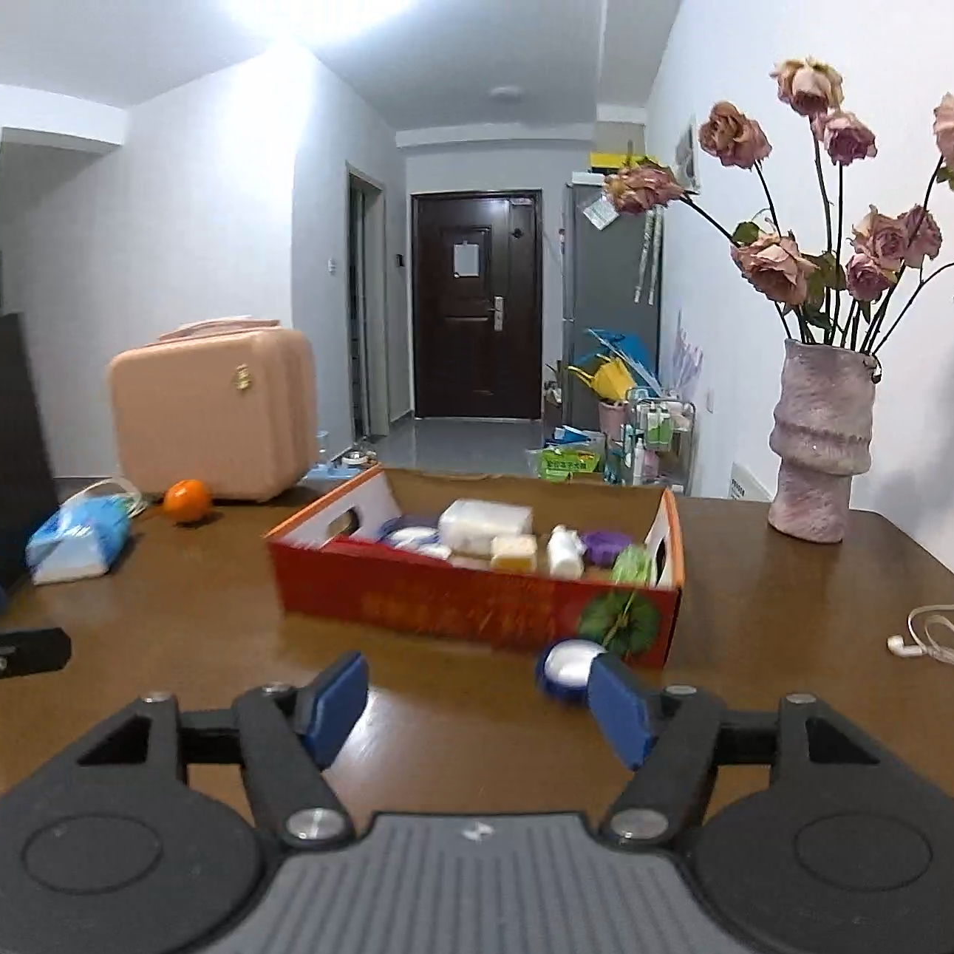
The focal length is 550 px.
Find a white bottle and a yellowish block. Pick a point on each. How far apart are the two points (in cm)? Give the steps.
White bottle: at (564, 550), depth ≈ 51.8 cm
Yellowish block: at (514, 553), depth ≈ 49.7 cm
Difference across the image ≈ 4.9 cm
Depth difference = 51.8 − 49.7 = 2.1 cm
Total distance = √(difference across the image² + depth difference²) = √(4.9² + 2.1²) = 5.3 cm
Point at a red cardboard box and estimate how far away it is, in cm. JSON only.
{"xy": [465, 598], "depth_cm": 40.1}
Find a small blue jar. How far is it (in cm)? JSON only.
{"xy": [568, 669], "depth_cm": 35.4}
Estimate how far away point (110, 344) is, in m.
2.86
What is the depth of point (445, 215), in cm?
439.1
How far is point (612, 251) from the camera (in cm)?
279.6
